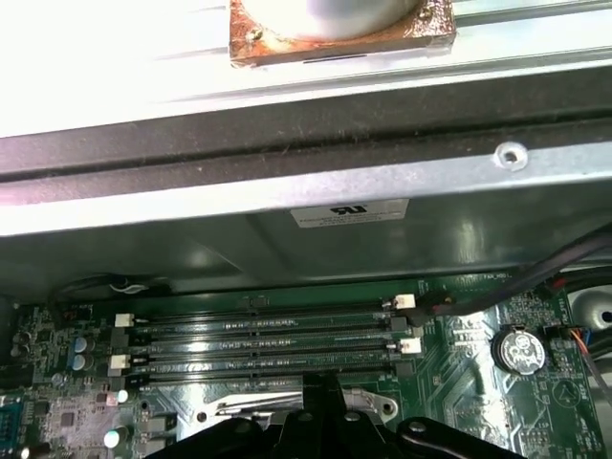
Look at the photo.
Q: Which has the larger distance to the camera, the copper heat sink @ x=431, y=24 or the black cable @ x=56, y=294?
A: The copper heat sink
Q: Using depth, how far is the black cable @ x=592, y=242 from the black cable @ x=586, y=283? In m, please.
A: 0.111 m
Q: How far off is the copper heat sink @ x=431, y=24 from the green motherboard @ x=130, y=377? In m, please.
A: 0.283 m
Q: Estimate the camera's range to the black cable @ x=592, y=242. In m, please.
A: 0.106 m
